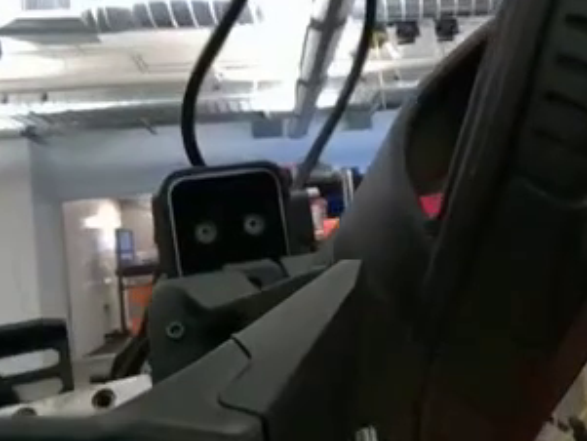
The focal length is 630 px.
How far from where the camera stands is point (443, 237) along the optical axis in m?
0.097

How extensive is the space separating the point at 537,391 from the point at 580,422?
103.55 inches

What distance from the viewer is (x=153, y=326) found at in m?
0.202

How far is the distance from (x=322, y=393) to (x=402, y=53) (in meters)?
5.137

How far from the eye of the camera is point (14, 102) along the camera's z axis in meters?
5.173

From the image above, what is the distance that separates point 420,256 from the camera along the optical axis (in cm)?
10.4

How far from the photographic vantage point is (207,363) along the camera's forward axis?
0.072m

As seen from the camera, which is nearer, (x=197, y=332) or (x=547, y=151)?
(x=547, y=151)

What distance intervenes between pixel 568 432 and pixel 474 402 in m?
2.748

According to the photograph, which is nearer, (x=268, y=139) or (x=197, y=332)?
(x=197, y=332)

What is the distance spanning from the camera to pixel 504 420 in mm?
106

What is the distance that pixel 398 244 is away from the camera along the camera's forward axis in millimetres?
111

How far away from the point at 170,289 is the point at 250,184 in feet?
0.226

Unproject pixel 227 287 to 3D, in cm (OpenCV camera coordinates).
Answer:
(-1.9, 2.1, 20.6)

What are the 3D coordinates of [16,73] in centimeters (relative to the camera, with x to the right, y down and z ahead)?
(-190.9, -105.0, 481.5)

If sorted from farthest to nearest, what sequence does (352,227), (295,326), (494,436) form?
1. (352,227)
2. (494,436)
3. (295,326)

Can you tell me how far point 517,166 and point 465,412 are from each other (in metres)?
0.046

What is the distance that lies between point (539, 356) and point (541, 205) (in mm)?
27

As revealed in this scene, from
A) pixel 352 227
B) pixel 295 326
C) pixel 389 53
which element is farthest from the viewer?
pixel 389 53

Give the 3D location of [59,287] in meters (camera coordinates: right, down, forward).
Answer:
(-1.751, 0.505, 5.320)

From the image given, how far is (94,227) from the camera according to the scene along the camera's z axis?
543.0 centimetres

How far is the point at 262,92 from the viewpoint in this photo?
4.864 meters

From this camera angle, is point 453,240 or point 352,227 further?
point 352,227
